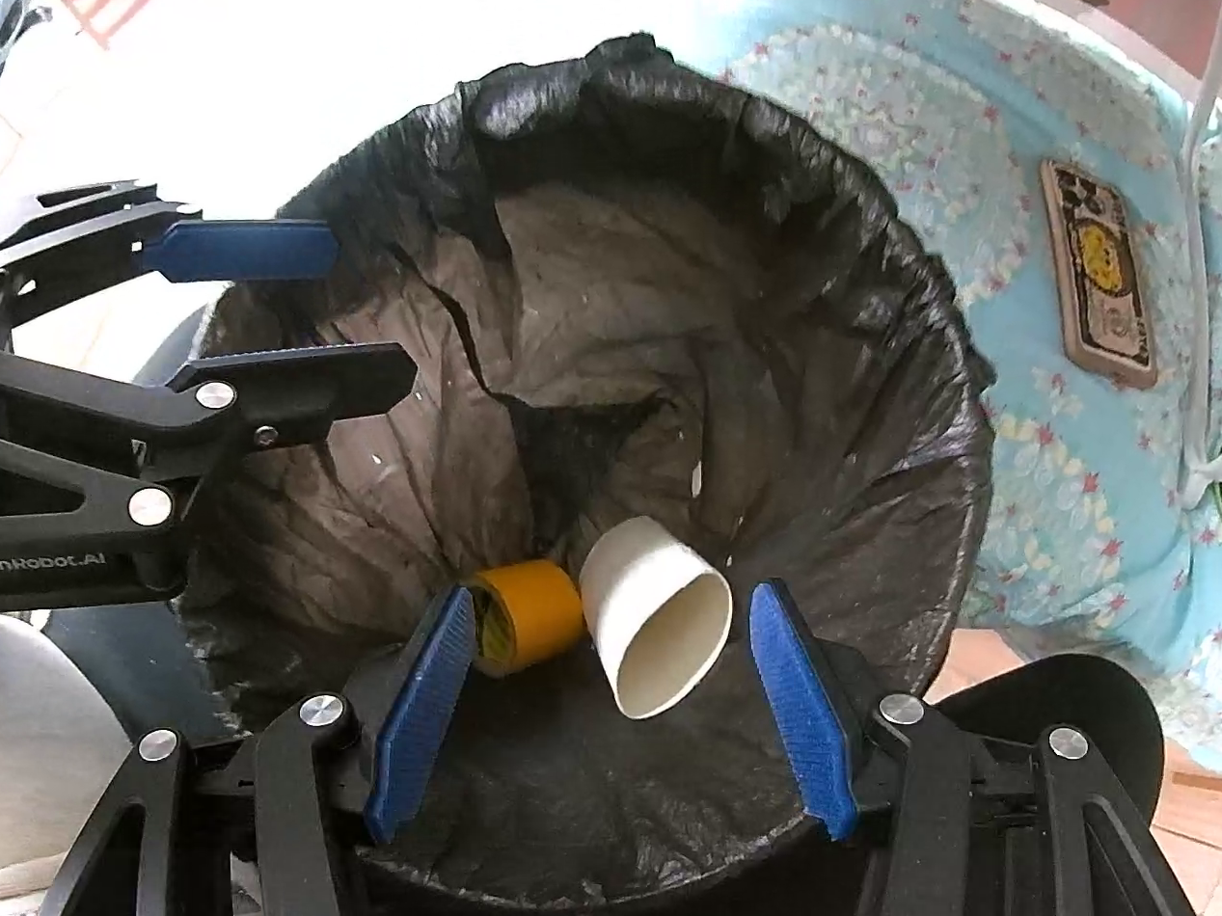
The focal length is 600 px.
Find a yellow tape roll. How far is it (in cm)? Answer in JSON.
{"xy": [529, 610], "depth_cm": 24.0}
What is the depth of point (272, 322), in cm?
17.4
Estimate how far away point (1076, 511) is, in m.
0.241
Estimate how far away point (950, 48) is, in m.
0.318
